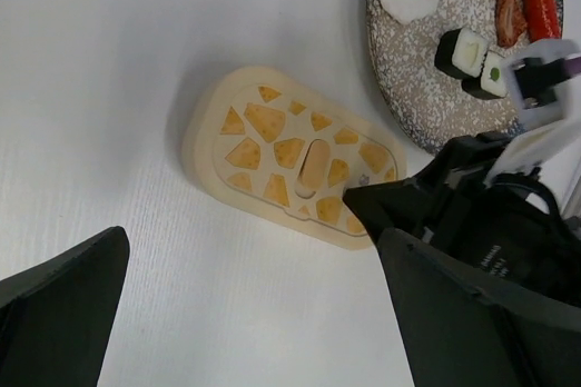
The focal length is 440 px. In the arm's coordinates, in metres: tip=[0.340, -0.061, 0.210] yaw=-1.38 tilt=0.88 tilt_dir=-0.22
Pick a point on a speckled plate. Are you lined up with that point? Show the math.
Speckled plate: at (427, 107)
Spot straight below the gripper: (146, 188)
Error right in the picture ≈ 0.272 m
Error up in the picture ≈ 0.073 m
Picture right, in the arm's axes = (cos(yaw), sin(yaw)) = (cos(-1.38), sin(-1.38)) = (0.190, -0.982)
Picture up, in the arm's axes = (-sin(yaw), cos(yaw)) = (0.982, 0.190)
Move = error right * picture right + error up * picture up = 0.272 * (0.190, -0.982) + 0.073 * (0.982, 0.190) = (0.123, -0.253) m
Goal = tip + move = (0.340, -0.061) + (0.123, -0.253) = (0.463, -0.314) m
Length of the move = sqrt(0.123^2 + (-0.253)^2) = 0.281 m
Lined up (within 0.02 m)? 0.281 >= 0.02, so no
